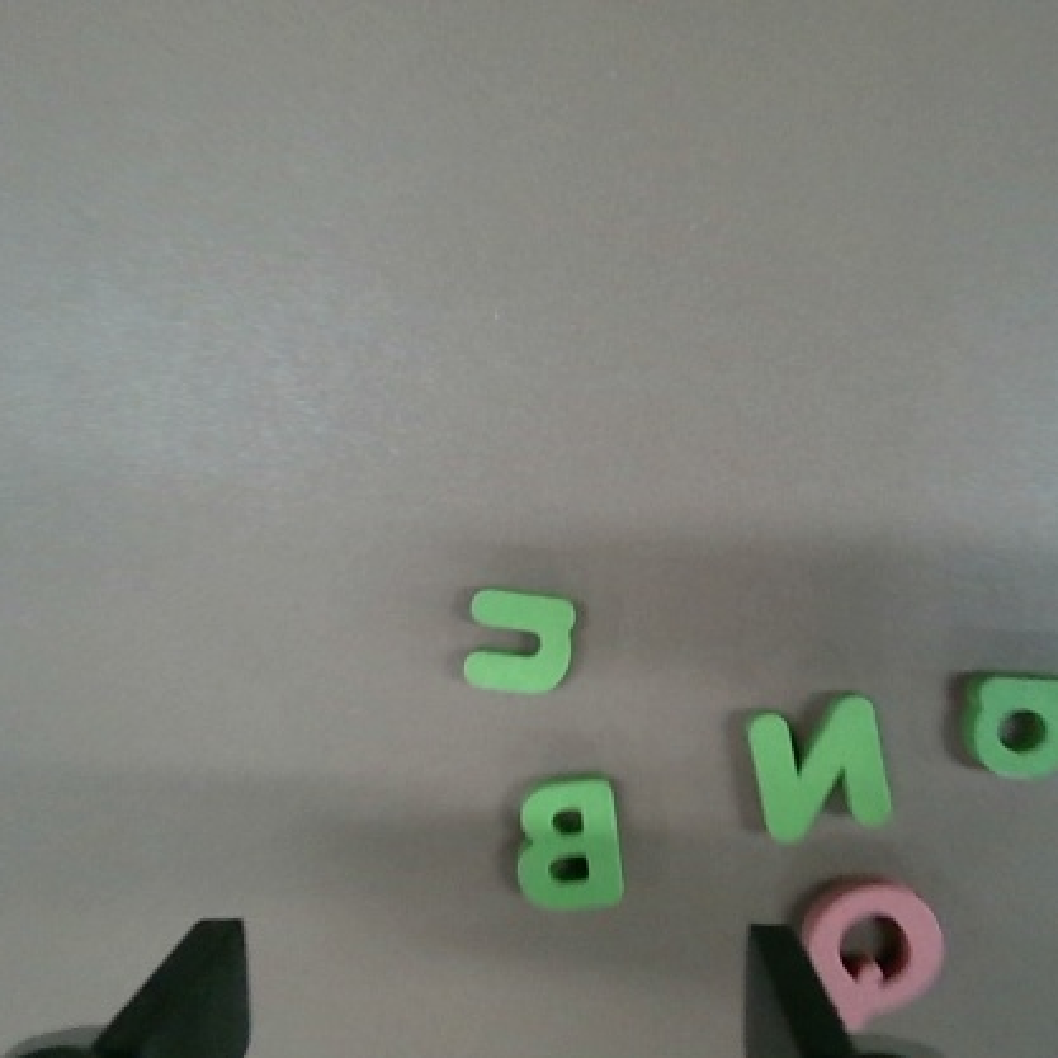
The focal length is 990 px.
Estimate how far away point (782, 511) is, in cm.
23.2
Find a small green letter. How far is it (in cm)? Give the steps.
Position in the image: (567, 868)
Edge pixels: (563, 779), (573, 908)
Apparent size = √((573 - 563)² + (908 - 779)²) = 129 px
Actual size ≈ 3.2 cm
Distance from the camera = focal length × actual size / apparent size = 990 × 3.2 / 129 = 24.6 cm
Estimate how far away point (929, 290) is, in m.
0.23
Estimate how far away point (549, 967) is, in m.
0.25
